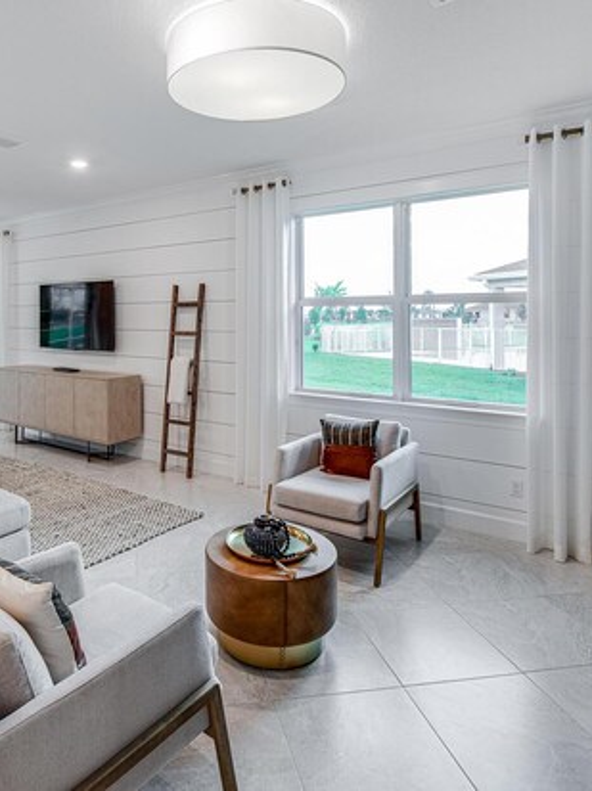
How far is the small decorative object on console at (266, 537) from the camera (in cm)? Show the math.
Edges: (266, 514), (266, 559)
True size ~ 18.6 cm
Size in pixels = 559 - 514 = 45 px
Focal length ~ 580 px
Depth = focal length * true size / size in pixels = 580 * 18.6 / 45 = 239.7 cm
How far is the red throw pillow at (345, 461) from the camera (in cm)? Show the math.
Edges: (321, 455), (374, 463)
True size ~ 33.6 cm
Size in pixels = sqrt((374 - 321)**2 + (463 - 455)**2) = 54 px
Depth = focal length * true size / size in pixels = 580 * 33.6 / 54 = 360.9 cm
